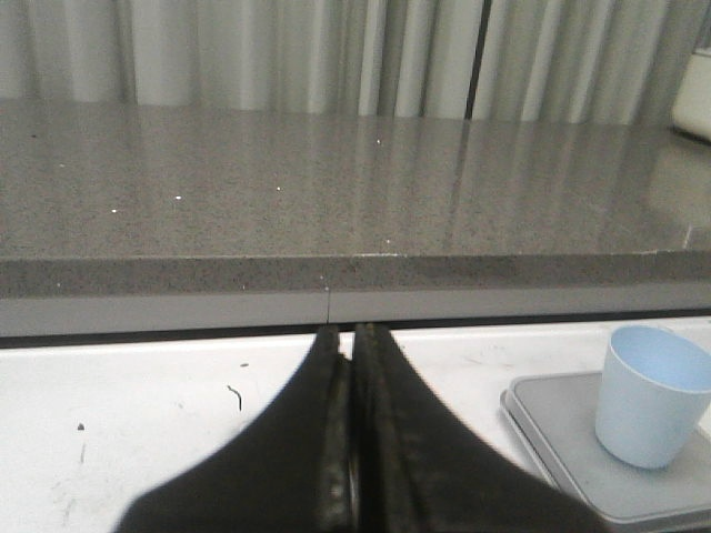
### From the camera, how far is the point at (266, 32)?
106.3 cm

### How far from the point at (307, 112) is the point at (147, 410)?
78.8 cm

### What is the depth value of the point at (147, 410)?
46.6 cm

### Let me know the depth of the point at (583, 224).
67.8 cm

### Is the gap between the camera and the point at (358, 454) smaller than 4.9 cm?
no

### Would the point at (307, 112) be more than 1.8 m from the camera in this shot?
no

